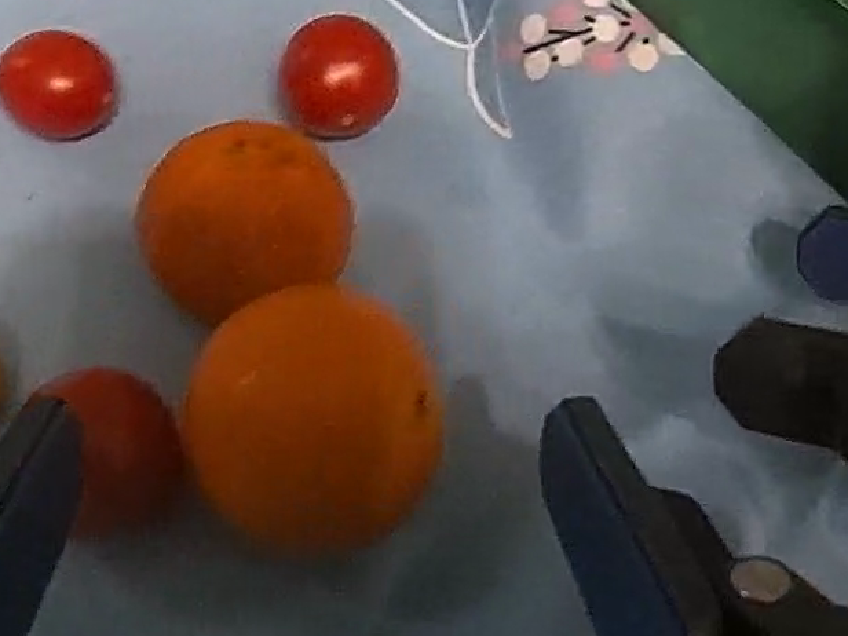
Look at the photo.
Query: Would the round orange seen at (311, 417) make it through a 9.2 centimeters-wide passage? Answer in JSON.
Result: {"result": true}
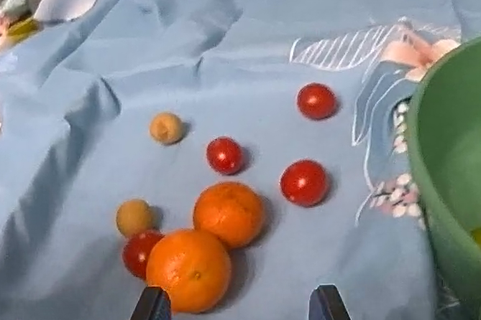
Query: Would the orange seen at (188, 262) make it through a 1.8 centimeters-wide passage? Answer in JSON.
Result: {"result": false}
